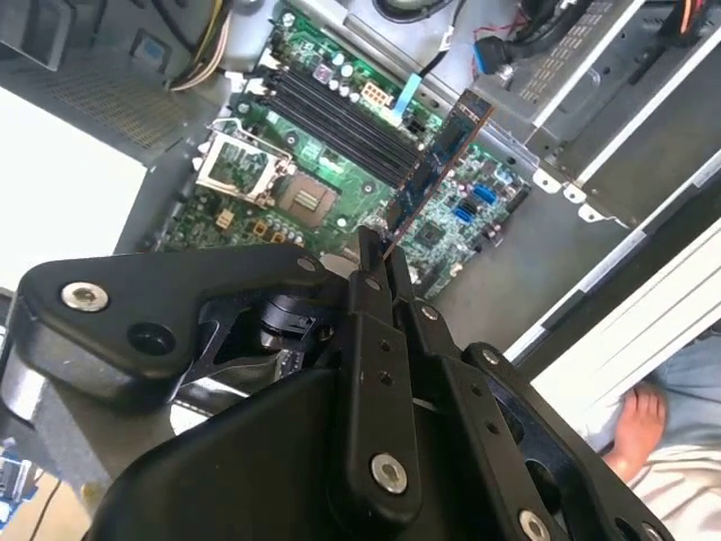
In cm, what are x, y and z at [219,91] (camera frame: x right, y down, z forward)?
(-11.1, -14.1, 35.0)

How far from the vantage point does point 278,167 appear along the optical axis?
36.8cm

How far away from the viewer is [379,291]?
124 millimetres

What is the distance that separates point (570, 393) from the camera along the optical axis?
1.755ft

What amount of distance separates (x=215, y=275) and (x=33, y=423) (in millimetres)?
38

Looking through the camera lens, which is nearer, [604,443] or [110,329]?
[110,329]

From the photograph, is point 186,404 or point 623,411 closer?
point 186,404

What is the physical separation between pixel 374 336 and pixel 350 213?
12.19 inches

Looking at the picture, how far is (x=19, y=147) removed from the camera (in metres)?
0.219

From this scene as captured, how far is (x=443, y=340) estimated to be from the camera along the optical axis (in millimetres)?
113

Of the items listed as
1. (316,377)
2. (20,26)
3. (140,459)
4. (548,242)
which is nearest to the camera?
(140,459)

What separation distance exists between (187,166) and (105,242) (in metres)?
0.120

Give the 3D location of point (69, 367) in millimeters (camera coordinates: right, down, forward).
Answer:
(-43, 14, 65)

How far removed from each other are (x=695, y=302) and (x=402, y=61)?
411mm

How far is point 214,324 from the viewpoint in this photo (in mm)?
91

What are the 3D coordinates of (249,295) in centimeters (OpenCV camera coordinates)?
(-2.4, 0.6, 9.6)

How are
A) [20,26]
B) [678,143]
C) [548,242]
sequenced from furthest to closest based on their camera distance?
[548,242] → [678,143] → [20,26]

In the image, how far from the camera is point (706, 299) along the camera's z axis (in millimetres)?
479

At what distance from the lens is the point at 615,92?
1.168ft

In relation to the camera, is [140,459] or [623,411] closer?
[140,459]

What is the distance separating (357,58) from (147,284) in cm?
30.2

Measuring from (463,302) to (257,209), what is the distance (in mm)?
201

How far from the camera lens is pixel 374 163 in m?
0.367
